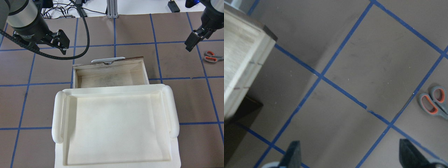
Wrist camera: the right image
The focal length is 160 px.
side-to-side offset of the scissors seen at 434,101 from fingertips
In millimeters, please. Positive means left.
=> -252
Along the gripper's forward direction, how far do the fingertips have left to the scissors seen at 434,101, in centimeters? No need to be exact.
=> 29
